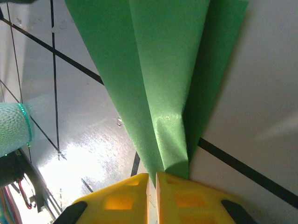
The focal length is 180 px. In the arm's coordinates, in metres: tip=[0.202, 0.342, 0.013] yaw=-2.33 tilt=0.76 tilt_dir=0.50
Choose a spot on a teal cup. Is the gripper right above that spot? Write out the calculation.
Teal cup: at (13, 128)
Spot straight below the gripper: (156, 179)
Offset right in the picture ≈ -0.202 m
Offset up in the picture ≈ -0.008 m, after correcting for the viewing angle (in raw pixels, the point is above the landing spot)
Picture right, in the arm's axes = (cos(yaw), sin(yaw)) = (cos(-2.33), sin(-2.33)) = (-0.688, -0.725)
Picture up, in the arm's axes = (-sin(yaw), cos(yaw)) = (0.725, -0.688)
Move = offset right × picture right + offset up × picture up = -0.202 × (-0.688, -0.725) + (-0.008) × (0.725, -0.688) = (0.133, 0.152) m
Goal = tip + move = (0.202, 0.342) + (0.133, 0.152) = (0.335, 0.494) m
Distance to move = √(0.133² + 0.152²) = 0.202 m
Lined up (within 0.02 m)? 0.202 ≥ 0.02, so no
